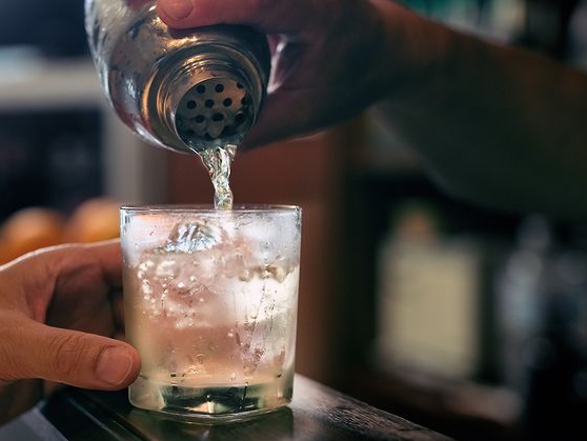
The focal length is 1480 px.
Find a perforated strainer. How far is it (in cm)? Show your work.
Position in the image: (215, 112)
Edges: (176, 132), (250, 94)
Size in the image = sqrt((250 - 176)**2 + (132 - 94)**2) = 83 px
Physical size ~ 4.0 cm
Depth = focal length * physical size / size in the image = 1480 * 4.0 / 83 = 71.3 cm
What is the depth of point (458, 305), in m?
1.677
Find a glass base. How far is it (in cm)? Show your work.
Position in the image: (211, 399)
Edges: (129, 397), (289, 399)
Size in the image = sqrt((289 - 129)**2 + (399 - 397)**2) = 160 px
Physical size ~ 7.2 cm
Depth = focal length * physical size / size in the image = 1480 * 7.2 / 160 = 66.6 cm
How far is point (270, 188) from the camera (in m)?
1.948
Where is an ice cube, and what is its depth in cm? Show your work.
Position in the image: (194, 237)
Edges: (163, 245), (222, 232)
Size in the image = sqrt((222 - 163)**2 + (245 - 232)**2) = 60 px
Physical size ~ 2.7 cm
Depth = focal length * physical size / size in the image = 1480 * 2.7 / 60 = 66.6 cm
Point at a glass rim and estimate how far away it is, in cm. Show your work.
Position in the image: (208, 209)
Edges: (120, 209), (301, 207)
Size in the image = sqrt((301 - 120)**2 + (209 - 207)**2) = 181 px
Physical size ~ 8.5 cm
Depth = focal length * physical size / size in the image = 1480 * 8.5 / 181 = 69.5 cm
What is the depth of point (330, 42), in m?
0.803
